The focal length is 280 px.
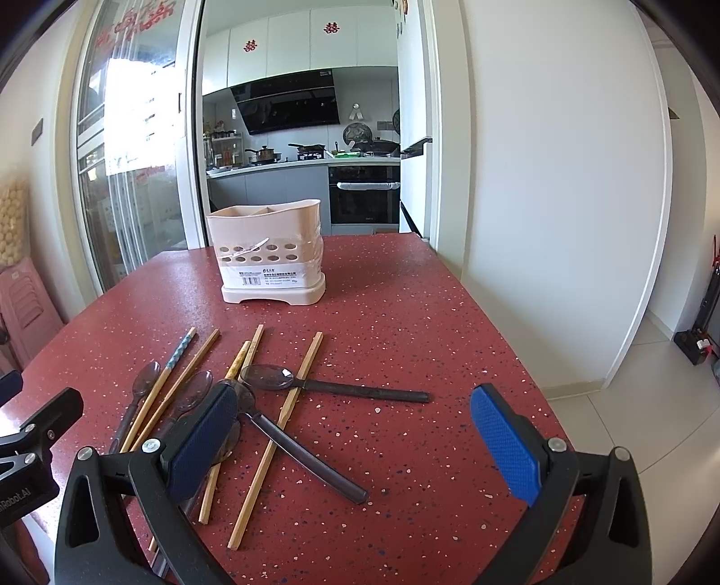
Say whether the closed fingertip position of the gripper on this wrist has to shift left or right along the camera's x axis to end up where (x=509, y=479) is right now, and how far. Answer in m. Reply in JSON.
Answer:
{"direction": "right", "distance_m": 0.049}

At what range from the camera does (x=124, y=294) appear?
43.6cm

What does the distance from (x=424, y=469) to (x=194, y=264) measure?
1.990 ft

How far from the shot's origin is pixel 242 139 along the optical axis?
2.166 meters

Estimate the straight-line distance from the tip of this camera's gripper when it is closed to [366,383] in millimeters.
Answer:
115

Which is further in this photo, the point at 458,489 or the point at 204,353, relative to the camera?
the point at 204,353

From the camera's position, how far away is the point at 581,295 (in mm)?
563

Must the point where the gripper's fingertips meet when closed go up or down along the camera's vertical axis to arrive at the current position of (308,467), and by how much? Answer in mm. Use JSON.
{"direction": "down", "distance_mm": 68}

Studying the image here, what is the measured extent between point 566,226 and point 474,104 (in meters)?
0.353

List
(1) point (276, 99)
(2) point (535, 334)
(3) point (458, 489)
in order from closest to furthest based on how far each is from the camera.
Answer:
(3) point (458, 489), (2) point (535, 334), (1) point (276, 99)

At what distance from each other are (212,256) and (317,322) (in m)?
0.426

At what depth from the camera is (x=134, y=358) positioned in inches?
10.36

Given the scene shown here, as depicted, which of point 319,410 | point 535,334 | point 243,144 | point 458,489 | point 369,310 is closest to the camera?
point 458,489

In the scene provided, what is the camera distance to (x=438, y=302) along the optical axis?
14.27 inches

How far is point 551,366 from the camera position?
2.282ft

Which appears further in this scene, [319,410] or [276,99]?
[276,99]

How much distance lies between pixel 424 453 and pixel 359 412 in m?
0.062

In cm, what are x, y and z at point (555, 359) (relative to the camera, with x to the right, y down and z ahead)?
(63.0, 16.0, 68.0)

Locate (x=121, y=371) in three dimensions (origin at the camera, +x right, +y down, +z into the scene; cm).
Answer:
(-27.7, 7.6, 23.9)

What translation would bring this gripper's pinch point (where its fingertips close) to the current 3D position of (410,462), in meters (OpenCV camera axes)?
(0.039, 0.070, 0.038)

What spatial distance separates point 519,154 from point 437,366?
518mm

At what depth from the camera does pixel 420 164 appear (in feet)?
2.341

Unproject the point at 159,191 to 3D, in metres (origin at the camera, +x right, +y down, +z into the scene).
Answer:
(-0.637, -0.384, 0.692)

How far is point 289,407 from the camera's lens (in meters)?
0.208

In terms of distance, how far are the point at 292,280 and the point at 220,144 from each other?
257.7 centimetres

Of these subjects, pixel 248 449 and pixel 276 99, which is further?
pixel 276 99

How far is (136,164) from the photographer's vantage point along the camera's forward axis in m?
0.594
